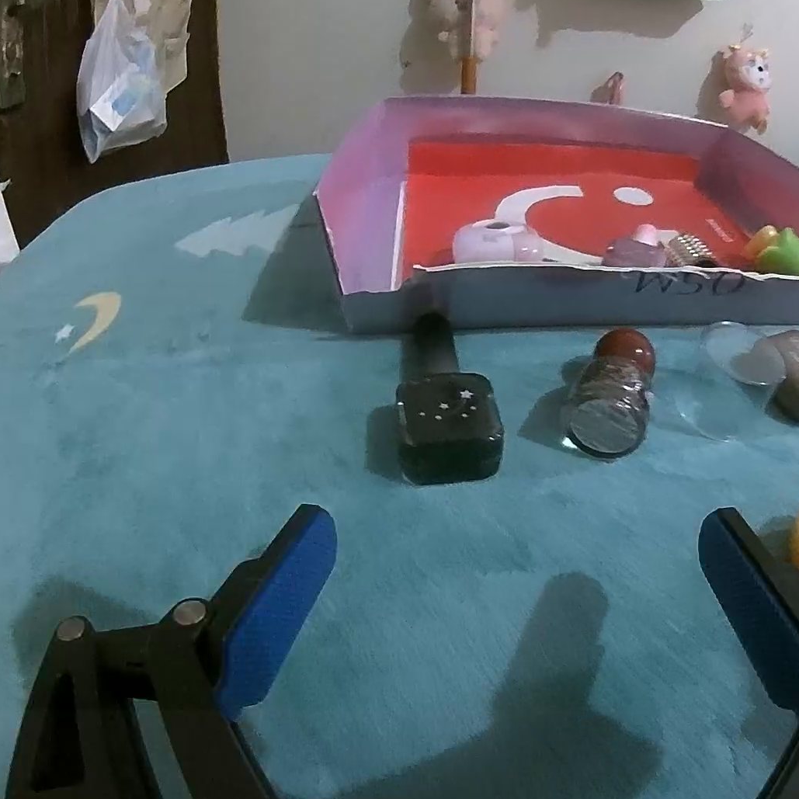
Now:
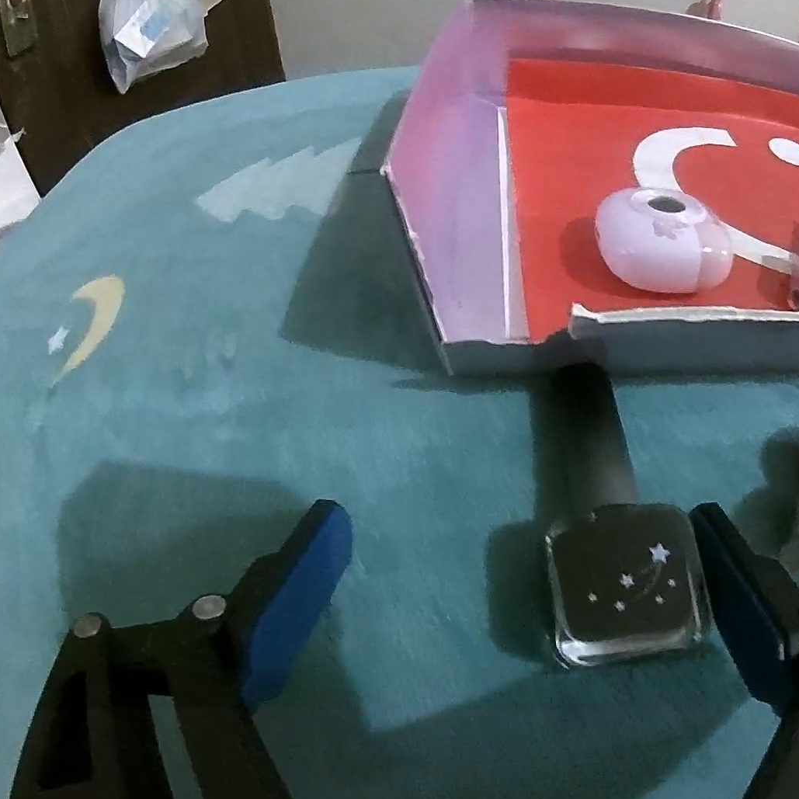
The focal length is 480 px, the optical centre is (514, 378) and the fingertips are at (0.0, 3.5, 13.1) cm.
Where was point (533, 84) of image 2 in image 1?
[428, 162]
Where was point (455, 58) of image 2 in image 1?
[366, 145]
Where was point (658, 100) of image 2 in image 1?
[529, 168]
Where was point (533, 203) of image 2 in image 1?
[417, 243]
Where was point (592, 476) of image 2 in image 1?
[430, 366]
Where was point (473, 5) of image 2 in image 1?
[384, 103]
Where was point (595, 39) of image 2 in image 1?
[486, 125]
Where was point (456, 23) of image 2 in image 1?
[368, 118]
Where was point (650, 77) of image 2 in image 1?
[526, 151]
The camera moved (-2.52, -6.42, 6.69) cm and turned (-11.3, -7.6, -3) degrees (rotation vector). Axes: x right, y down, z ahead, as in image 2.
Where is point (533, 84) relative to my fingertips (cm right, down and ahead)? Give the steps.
Same point in image 1: (428, 162)
Lens distortion: too large to triangulate
Depth ≈ 24.6 cm
Right of the camera ≈ 1.1 cm
Down from the camera ≈ -17.4 cm
From the fingertips = (right, down, depth) − fingertips = (1.1, -17.4, 24.6) − (0.0, 3.5, 13.1) = (1.1, -20.9, 11.5) cm
Between the fingers? no
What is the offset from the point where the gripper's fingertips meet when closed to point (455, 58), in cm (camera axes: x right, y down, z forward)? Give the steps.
Same point in image 1: (366, 145)
Lens distortion: too large to triangulate
Depth ≈ 17.3 cm
Right of the camera ≈ -2.6 cm
Down from the camera ≈ -13.8 cm
From the fingertips = (right, down, depth) − fingertips = (-2.6, -13.8, 17.3) − (0.0, 3.5, 13.1) = (-2.6, -17.3, 4.2) cm
Between the fingers? no
